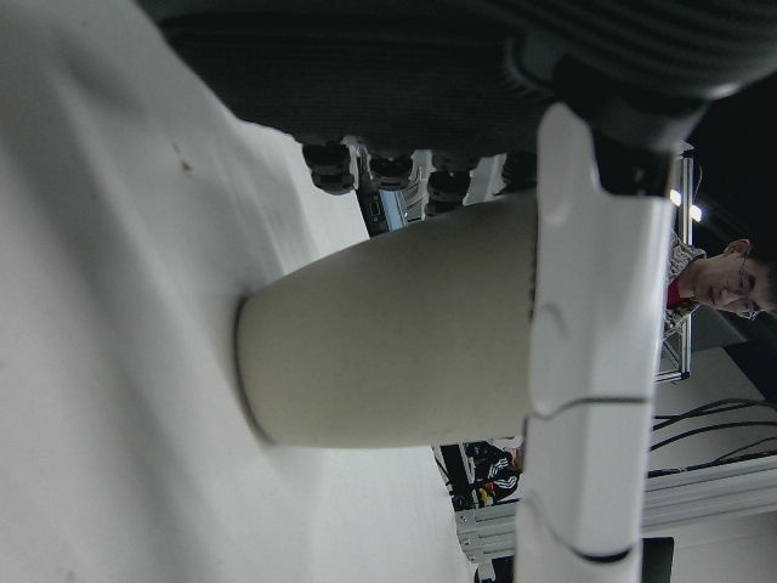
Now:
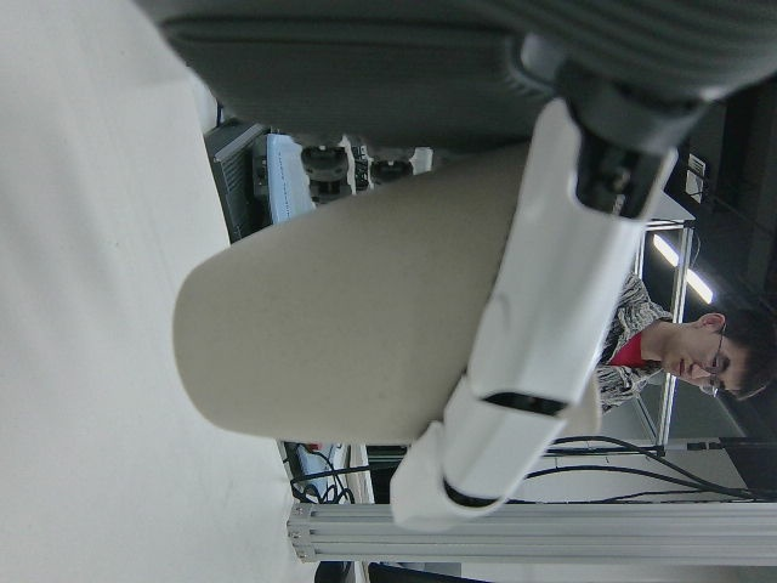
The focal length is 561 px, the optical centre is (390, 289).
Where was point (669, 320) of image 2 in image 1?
[701, 256]
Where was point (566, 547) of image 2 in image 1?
[720, 506]
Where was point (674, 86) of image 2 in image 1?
on the gripper
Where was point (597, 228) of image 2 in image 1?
moved
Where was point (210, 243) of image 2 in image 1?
hidden
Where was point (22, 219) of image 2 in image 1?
hidden
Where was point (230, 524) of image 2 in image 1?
[443, 552]
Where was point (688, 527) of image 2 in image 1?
out of view
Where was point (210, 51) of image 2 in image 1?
on the gripper
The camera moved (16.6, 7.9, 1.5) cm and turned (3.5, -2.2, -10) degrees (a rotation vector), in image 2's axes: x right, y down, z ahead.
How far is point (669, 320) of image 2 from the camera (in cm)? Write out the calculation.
Match in image 1: (701, 256)
Lens distortion: small
Without the rotation = (701, 256) rotated by (-3.5, 2.2, 10) degrees = (728, 347)
Shift in x = 728 − 669 = 59 px
Pixels from centre = 728 − 390 = 338 px
Depth = (focal length × move right − pixels from centre × move ahead) ÷ shift = (561 × 16.6 − 338 × 1.5) ÷ 59 = (9312.6 − 507) ÷ 59 = 8805.6 ÷ 59 = 149.2 cm
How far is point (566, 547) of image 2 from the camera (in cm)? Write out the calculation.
Match in image 1: (720, 506)
Lens distortion: small
Without the rotation = (720, 506) rotated by (-3.5, 2.2, 10) degrees = (711, 611)
Shift in x = 711 − 566 = 145 px
Pixels from centre = 711 − 390 = 321 px
Depth = (focal length × move right − pixels from centre × move ahead) ÷ shift = (561 × 16.6 − 321 × 1.5) ÷ 145 = (9312.6 − 481.5) ÷ 145 = 8831.1 ÷ 145 = 60.9 cm
